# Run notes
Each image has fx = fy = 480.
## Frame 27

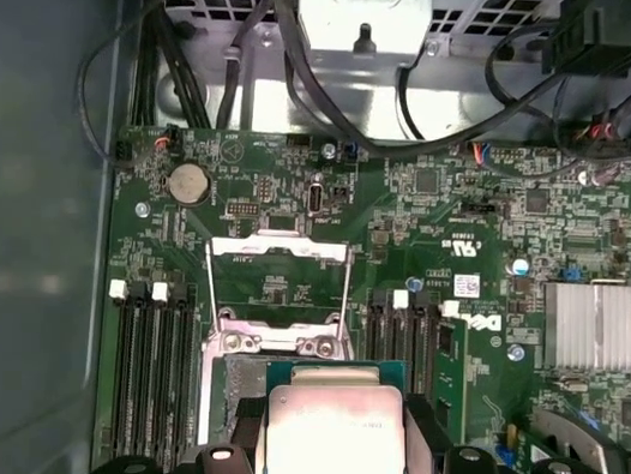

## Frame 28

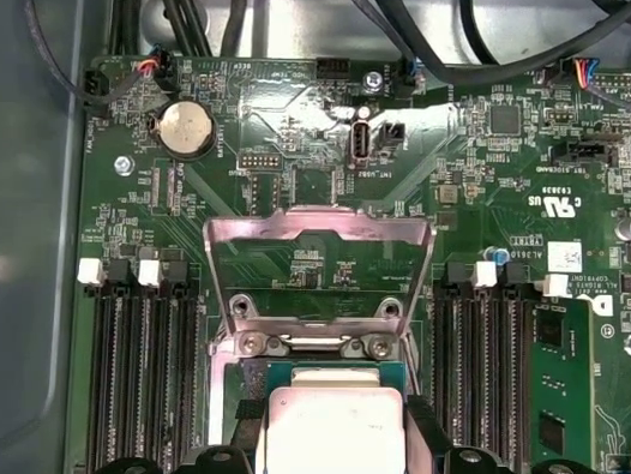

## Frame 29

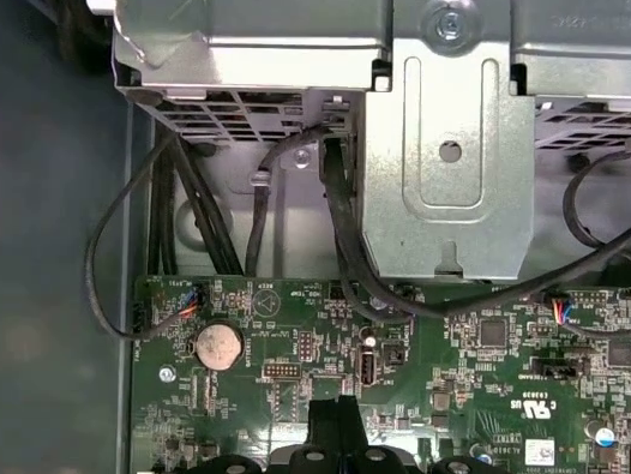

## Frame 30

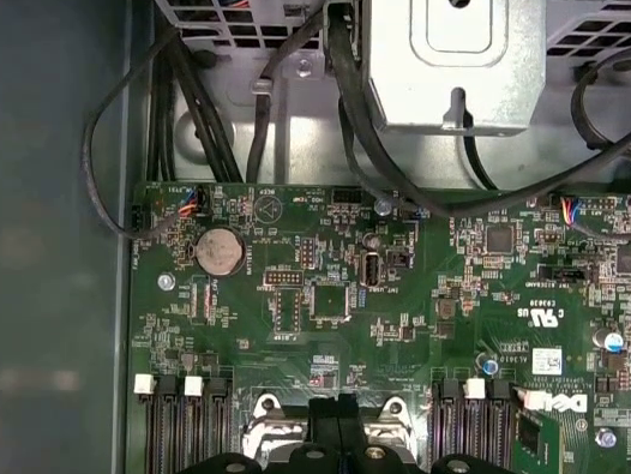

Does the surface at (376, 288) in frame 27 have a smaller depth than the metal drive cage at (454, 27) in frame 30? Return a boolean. false
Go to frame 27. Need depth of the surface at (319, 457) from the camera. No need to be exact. around 145 millimeters
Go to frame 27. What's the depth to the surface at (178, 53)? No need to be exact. around 253 millimeters
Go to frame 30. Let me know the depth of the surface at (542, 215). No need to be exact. around 211 millimeters
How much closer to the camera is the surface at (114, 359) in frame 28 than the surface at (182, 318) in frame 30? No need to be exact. 38 millimeters
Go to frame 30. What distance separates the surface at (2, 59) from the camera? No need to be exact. around 123 millimeters
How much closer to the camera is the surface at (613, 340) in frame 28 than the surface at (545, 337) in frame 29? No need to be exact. 36 millimeters
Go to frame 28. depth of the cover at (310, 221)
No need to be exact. around 179 millimeters
